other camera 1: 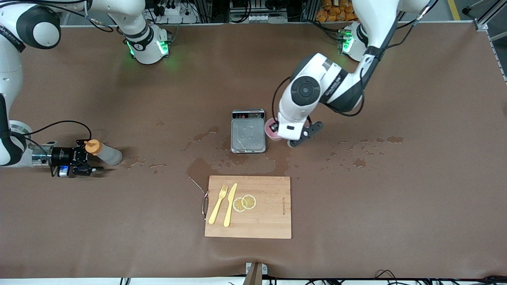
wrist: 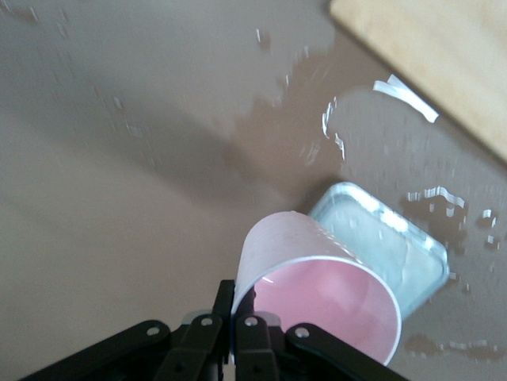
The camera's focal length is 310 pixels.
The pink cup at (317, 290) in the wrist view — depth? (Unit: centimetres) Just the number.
20.1
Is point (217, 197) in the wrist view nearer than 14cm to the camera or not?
no
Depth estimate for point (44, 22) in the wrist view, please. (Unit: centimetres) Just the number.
28.0
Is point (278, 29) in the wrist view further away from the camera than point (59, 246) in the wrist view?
no
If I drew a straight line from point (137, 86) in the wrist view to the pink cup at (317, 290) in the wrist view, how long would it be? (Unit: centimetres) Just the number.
24.5
